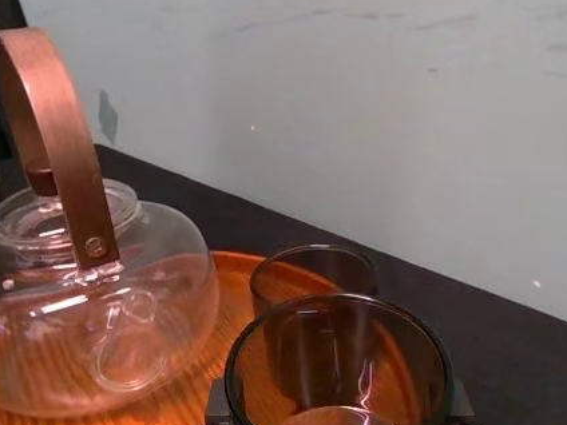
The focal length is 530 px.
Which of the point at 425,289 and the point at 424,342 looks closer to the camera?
the point at 424,342

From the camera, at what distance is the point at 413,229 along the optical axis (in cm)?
41.2

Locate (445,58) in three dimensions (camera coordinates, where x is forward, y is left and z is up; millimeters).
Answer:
(346, -107, 102)

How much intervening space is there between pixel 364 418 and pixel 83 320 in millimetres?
148

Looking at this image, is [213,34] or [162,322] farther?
[213,34]

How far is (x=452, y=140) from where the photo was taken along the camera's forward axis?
0.361 metres

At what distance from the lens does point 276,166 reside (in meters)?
0.528

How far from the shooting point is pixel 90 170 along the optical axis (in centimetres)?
24.4

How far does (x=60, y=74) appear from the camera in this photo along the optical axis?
0.243 meters

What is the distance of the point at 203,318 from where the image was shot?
30.9cm

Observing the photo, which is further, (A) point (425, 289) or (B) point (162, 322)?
(A) point (425, 289)

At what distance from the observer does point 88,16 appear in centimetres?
75.2

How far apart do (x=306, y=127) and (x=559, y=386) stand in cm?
29.4

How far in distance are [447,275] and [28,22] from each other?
86.4cm

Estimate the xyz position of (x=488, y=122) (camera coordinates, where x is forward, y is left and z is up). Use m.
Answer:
(0.336, -0.133, 0.059)

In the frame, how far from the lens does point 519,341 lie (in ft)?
1.025

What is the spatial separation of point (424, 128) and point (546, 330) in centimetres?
16.0

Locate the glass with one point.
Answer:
(336, 382)
